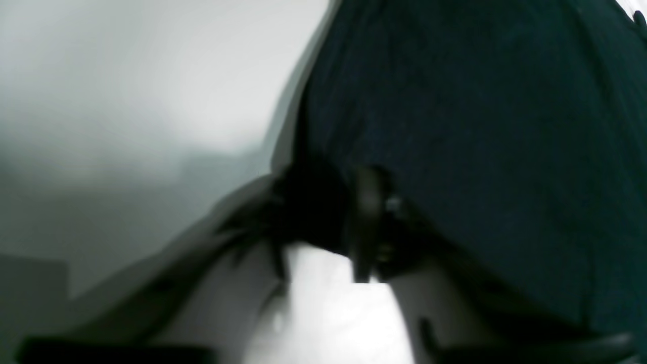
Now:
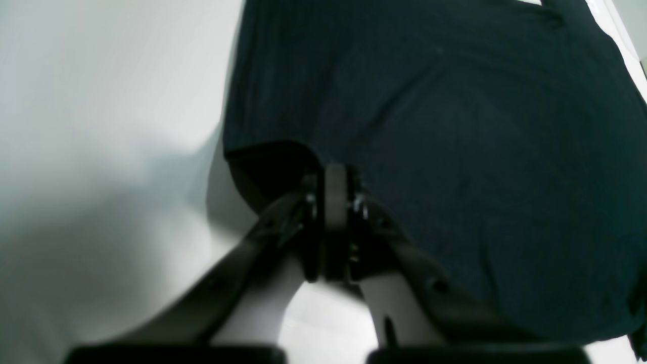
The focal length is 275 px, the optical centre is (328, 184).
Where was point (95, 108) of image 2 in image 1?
out of view
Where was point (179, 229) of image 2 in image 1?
[238, 165]
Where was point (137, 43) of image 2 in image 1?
out of view
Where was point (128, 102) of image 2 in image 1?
out of view
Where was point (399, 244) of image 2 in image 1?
on the gripper
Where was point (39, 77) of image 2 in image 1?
out of view
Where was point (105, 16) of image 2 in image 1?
out of view
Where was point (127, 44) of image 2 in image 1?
out of view
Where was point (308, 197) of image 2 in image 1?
on the gripper
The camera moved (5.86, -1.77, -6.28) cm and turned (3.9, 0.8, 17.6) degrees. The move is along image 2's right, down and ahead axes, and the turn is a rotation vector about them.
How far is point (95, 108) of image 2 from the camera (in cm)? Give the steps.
Same point in image 1: out of view, so can't triangulate
Depth by eye ≈ 19.4 cm
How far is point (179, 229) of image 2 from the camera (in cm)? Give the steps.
Same point in image 1: (238, 165)
Lens distortion: small
Without the rotation = (238, 165) rotated by (-3.9, -0.8, -17.6) degrees = (235, 212)
Disparity in x = 235 − 179 = 56 px
Pixels from centre = 235 − 328 = -93 px
Depth = (focal length × move right − pixels from centre × move ahead) / disparity = (275 × 5.86 − (-93) × (-6.28)) / 56 = (1611.5 − 584.04) / 56 = 1027.46 / 56 = 18.3 cm
